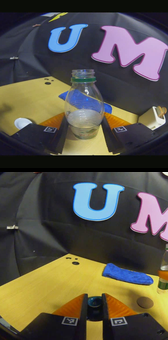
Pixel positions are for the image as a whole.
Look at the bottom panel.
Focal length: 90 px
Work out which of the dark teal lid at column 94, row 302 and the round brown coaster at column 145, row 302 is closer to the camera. The dark teal lid.
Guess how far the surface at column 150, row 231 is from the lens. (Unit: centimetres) 43.9 centimetres.
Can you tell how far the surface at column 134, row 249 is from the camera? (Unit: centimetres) 54.3 centimetres.
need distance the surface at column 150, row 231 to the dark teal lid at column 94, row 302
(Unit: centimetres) 57.6 centimetres.
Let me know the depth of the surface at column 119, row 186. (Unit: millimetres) 374 millimetres.
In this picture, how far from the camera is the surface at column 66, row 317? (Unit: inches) 2.7 inches.
